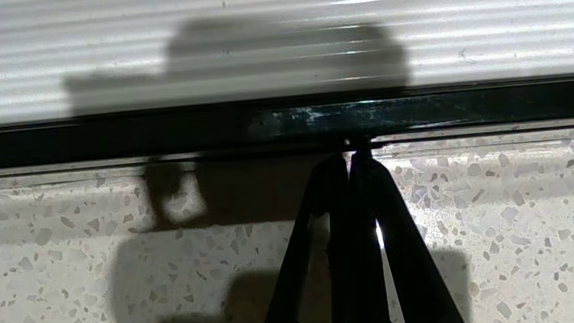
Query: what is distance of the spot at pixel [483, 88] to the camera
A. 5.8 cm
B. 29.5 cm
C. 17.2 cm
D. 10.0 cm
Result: D
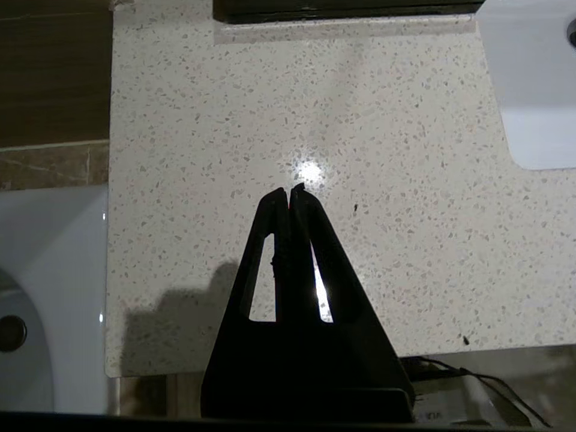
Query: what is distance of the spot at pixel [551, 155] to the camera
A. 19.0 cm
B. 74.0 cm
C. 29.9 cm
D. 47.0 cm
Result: D
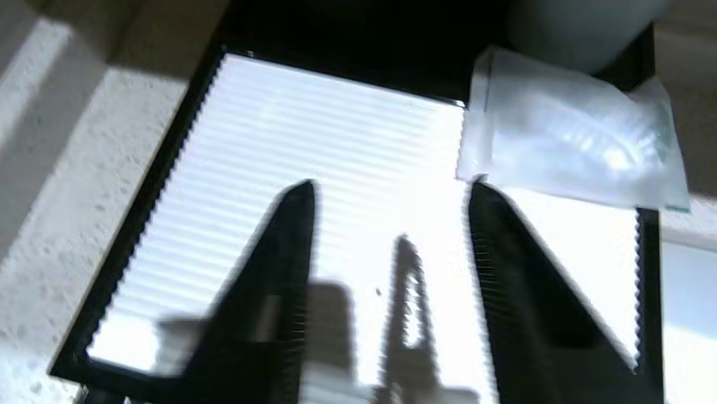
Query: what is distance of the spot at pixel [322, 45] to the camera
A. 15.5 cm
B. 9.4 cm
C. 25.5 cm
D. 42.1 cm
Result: C
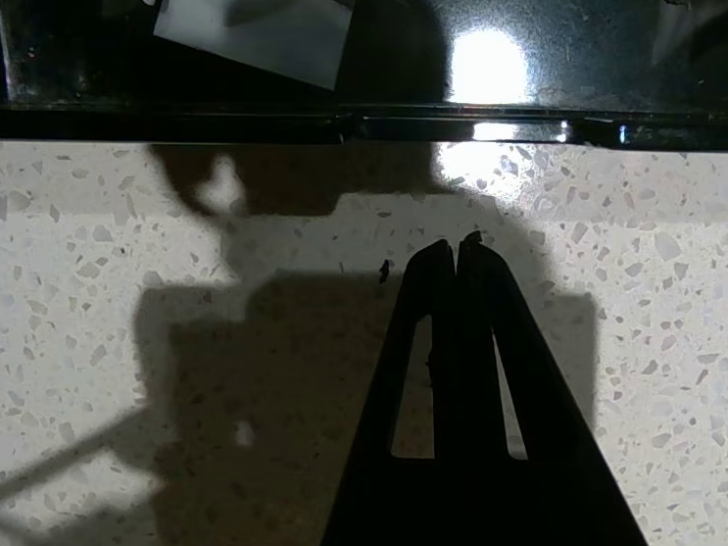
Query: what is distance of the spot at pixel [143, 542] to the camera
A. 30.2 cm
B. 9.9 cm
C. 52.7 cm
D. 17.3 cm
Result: D
